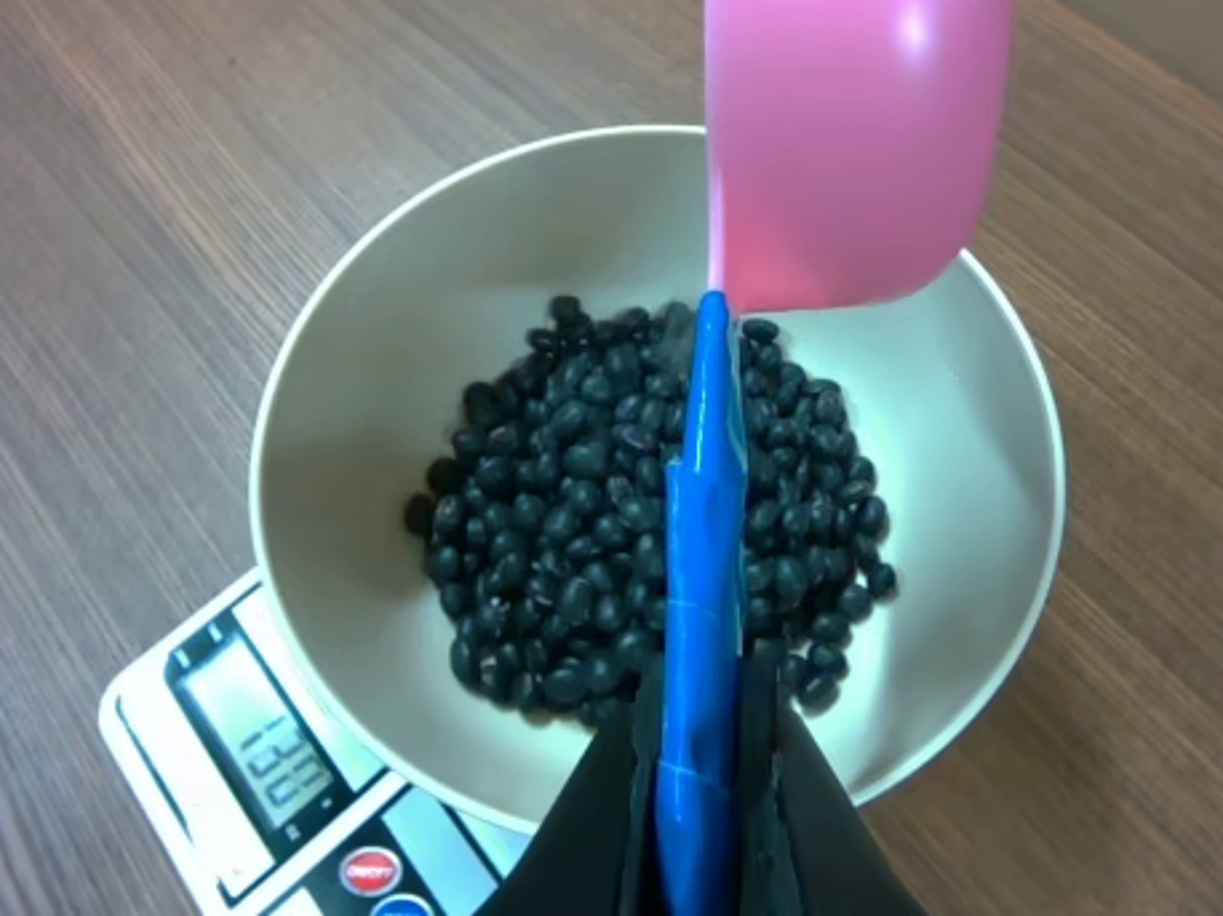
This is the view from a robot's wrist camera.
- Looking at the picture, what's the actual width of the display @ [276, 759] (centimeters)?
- 1.9 centimeters
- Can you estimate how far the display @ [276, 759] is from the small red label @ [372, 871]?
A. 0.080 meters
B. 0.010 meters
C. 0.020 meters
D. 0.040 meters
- D. 0.040 meters
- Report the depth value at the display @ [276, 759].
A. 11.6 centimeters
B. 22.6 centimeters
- B. 22.6 centimeters
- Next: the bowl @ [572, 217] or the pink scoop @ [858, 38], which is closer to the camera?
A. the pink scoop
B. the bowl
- A. the pink scoop
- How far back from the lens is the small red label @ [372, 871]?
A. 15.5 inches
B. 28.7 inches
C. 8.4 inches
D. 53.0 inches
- C. 8.4 inches
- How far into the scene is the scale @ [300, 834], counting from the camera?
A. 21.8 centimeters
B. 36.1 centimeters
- A. 21.8 centimeters
